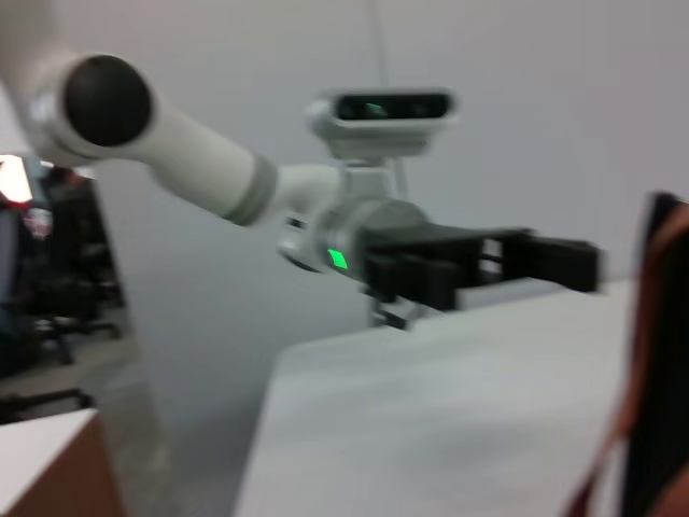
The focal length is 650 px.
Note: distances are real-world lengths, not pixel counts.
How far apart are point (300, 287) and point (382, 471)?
44.0cm

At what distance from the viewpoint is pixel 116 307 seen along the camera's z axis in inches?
151.80

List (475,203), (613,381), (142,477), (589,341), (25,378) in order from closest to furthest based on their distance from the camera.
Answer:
(613,381) → (589,341) → (475,203) → (142,477) → (25,378)

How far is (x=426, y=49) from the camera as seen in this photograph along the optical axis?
0.929m

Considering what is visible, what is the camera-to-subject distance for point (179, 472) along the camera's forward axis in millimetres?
1075

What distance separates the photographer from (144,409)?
247.5cm

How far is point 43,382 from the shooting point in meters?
3.015

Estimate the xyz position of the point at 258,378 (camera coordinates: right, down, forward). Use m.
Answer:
(-0.148, 0.189, 1.041)

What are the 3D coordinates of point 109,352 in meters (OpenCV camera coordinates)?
(-1.201, 0.459, 3.252)

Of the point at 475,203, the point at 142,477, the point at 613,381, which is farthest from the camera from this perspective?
the point at 142,477

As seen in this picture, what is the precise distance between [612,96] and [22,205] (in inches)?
106.86

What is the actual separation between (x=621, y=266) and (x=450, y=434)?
505mm

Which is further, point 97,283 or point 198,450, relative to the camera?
point 97,283

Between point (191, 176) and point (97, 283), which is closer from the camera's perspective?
point (191, 176)

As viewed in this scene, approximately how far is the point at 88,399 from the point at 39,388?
41.8 cm

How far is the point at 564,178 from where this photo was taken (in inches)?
38.41

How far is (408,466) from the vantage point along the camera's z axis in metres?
0.613

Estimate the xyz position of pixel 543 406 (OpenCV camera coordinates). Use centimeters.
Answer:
(19.6, 15.0, 67.3)

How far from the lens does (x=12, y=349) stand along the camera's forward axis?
3064mm

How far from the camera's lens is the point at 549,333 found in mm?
862

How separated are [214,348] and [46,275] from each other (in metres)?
2.619

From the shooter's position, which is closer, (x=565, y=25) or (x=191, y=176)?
(x=191, y=176)

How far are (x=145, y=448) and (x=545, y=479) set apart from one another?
1.849 meters
